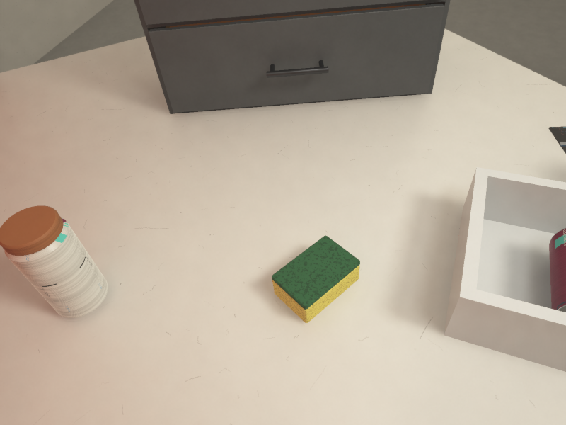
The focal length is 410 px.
- Camera distance of the jar at (54, 261)? [inches]
- 16.6 inches
- Camera distance of the sponge at (315, 278)? [inches]
- 18.2 inches
- Camera distance of the point at (241, 35)? [inches]
- 26.9 inches
- Camera distance of the point at (429, 407)? [inches]
- 15.4 inches
- Camera distance of the point at (149, 12)? [inches]
- 25.8 inches
- Camera distance of the point at (560, 219)? [inches]
- 19.7 inches
- So how far away from us is the point at (151, 309) in this picture? [inches]
- 19.4 inches
- Tell me whether the point at (58, 91) is closer to the camera than the point at (180, 105). True or false?
- false
